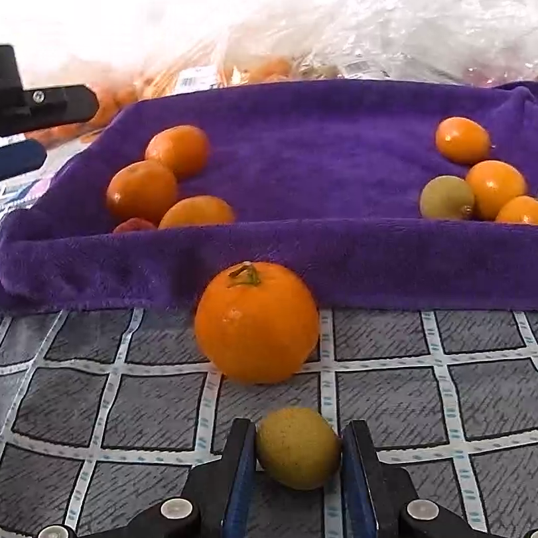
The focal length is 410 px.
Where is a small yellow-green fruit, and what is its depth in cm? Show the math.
Position in the image: (297, 448)
Opposite edges: (297, 490), (300, 406)
Size in pixels = √((300 − 297)² + (490 − 406)²) = 84 px
True size ≈ 2.4 cm
Depth = focal length × true size / size in pixels = 410 × 2.4 / 84 = 11.7 cm
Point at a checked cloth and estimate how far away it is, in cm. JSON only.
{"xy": [491, 408], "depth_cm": 13.2}
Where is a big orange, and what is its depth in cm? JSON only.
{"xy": [256, 320], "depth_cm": 12.7}
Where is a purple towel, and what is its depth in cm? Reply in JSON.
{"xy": [332, 154], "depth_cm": 25.3}
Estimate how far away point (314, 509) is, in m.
0.115
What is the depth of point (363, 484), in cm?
8.7
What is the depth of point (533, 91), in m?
0.265
